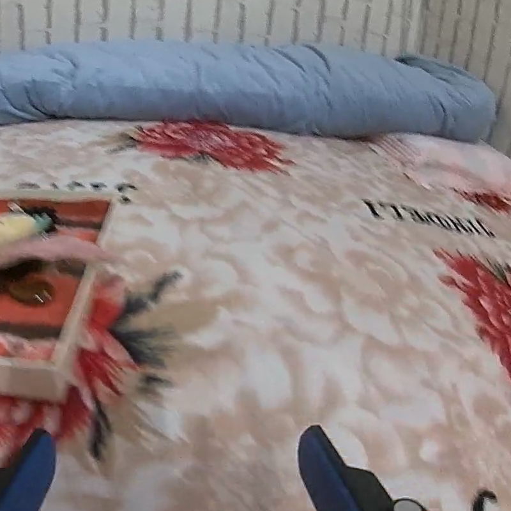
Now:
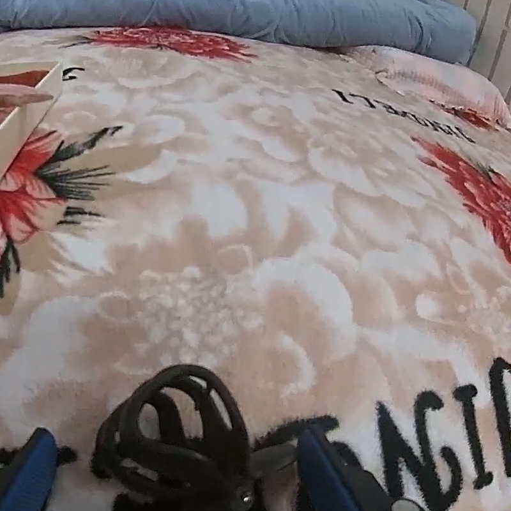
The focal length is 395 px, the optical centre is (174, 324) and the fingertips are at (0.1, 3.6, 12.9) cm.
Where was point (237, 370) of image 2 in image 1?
out of view
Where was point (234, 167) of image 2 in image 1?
[280, 327]
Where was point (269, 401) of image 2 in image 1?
out of view
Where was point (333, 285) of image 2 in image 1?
[354, 445]
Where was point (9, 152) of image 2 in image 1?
[86, 310]
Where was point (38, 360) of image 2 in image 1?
out of view
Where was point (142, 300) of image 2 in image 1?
[211, 466]
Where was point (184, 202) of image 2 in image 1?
[241, 372]
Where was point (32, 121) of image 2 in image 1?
[99, 268]
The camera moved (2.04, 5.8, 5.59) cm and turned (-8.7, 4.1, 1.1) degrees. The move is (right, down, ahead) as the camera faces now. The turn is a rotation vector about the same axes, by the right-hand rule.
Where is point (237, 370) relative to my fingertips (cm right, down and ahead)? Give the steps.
In image 1: out of view, so can't triangulate
Depth by eye ≈ 14.6 cm
Right of the camera = (x − centre x) × depth / focal length = (237 − 174) × 14.6 / 395 = 2.3 cm
Down from the camera = (y − centre y) × depth / focal length = (370 − 324) × 14.6 / 395 = 1.7 cm
From the fingertips = (right, down, depth) − fingertips = (2.3, 1.7, 14.6) − (0.1, 3.6, 12.9) = (2.2, -1.9, 1.7) cm
Between the fingers? no
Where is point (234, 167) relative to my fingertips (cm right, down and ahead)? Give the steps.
In image 1: (280, 327)
Lens distortion: too large to triangulate
Depth by eye ≈ 24.1 cm
Right of the camera ≈ 3.9 cm
Down from the camera ≈ -10.3 cm
From the fingertips = (right, down, depth) − fingertips = (3.9, -10.3, 24.1) − (0.1, 3.6, 12.9) = (3.8, -13.9, 11.2) cm
Between the fingers? no
